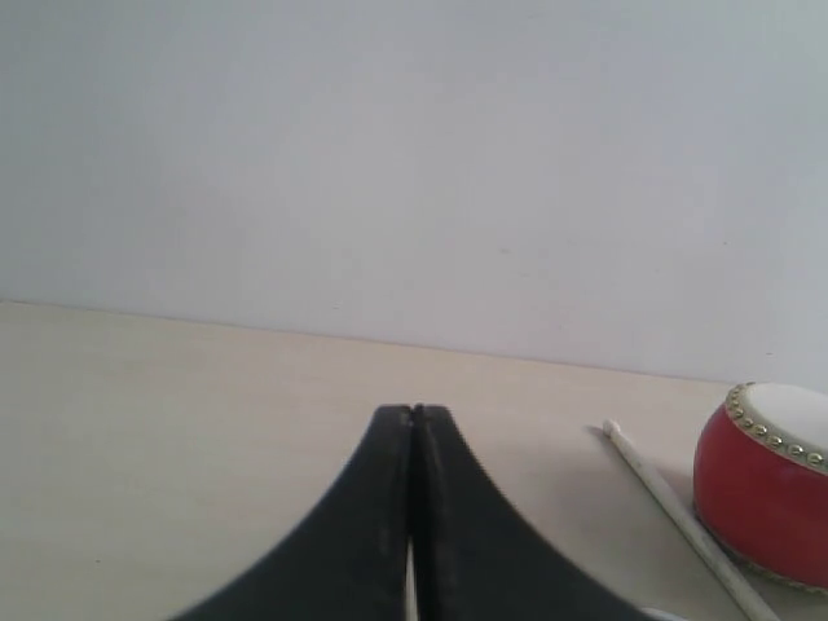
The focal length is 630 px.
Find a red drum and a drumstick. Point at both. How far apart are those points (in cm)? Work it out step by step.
Red drum: at (760, 471), depth: about 40.0 cm
Drumstick: at (731, 578), depth: about 42.4 cm
Difference in the image plane: about 7.8 cm
Depth difference = 42.4 - 40.0 = 2.4 cm
Straight-line distance = sqrt(difference in the image plane^2 + depth difference^2) = sqrt(7.8^2 + 2.4^2) = 8.2 cm
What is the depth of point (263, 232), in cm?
67.0
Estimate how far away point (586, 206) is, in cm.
66.9
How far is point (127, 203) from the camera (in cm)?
65.6
